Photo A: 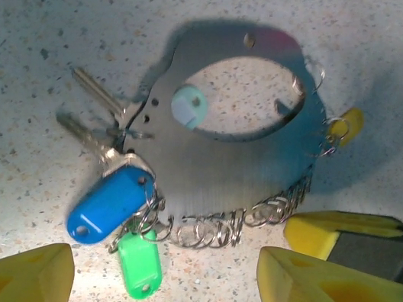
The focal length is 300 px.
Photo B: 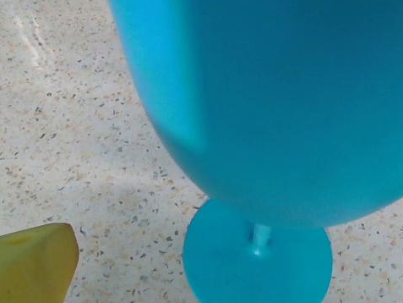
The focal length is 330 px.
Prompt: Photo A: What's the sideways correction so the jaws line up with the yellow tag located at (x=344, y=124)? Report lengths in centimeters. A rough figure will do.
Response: Right: 15 cm

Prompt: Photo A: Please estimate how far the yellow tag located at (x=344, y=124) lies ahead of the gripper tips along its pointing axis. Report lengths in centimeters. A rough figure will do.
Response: 17 cm

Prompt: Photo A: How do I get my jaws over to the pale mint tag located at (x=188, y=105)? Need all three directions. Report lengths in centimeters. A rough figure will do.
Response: Right: 1 cm; up: 2 cm; forward: 10 cm

